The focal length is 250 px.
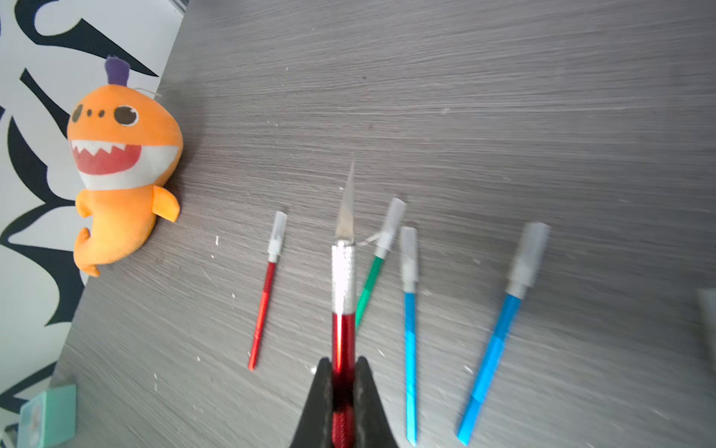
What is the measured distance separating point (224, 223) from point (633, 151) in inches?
14.30

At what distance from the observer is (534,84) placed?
198 millimetres

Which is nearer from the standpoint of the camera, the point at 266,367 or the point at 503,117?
the point at 503,117

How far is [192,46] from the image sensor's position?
43.1 centimetres

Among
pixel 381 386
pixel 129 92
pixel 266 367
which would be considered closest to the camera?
pixel 381 386

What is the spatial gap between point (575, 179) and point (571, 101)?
0.057 meters

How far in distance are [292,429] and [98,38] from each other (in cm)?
61.0

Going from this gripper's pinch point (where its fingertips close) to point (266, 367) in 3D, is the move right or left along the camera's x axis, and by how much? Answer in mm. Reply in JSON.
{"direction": "left", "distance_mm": 75}

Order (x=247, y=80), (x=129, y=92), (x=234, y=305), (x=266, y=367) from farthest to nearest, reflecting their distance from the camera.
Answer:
1. (x=247, y=80)
2. (x=129, y=92)
3. (x=234, y=305)
4. (x=266, y=367)

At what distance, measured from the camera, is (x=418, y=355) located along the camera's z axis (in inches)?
7.37

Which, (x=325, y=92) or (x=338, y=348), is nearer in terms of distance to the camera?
(x=338, y=348)

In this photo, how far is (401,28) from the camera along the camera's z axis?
26.1 cm

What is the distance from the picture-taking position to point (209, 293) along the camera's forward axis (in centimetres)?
28.4

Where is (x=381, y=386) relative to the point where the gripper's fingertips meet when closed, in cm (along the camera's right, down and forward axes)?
(2.7, 6.5, 9.7)

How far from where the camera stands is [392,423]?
7.24 inches

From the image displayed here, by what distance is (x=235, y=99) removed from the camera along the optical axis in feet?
1.135

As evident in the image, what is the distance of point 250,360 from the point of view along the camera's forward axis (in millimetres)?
238

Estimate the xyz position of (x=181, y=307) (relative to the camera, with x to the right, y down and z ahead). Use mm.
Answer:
(-194, 90, 297)

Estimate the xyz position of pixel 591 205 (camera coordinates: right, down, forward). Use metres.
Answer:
(0.164, -0.013, 0.166)

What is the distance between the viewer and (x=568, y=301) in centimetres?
16.0

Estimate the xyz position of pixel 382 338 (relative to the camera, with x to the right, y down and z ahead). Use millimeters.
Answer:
(29, 84, 200)

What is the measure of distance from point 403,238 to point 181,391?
0.282 m

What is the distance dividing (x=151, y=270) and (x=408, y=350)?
0.341m

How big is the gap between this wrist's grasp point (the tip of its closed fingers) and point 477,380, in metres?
0.121

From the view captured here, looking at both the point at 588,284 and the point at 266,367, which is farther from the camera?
the point at 266,367

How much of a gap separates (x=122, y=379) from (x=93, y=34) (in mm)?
497

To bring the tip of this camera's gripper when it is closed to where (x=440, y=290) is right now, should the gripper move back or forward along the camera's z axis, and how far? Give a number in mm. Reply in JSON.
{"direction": "forward", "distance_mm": 96}
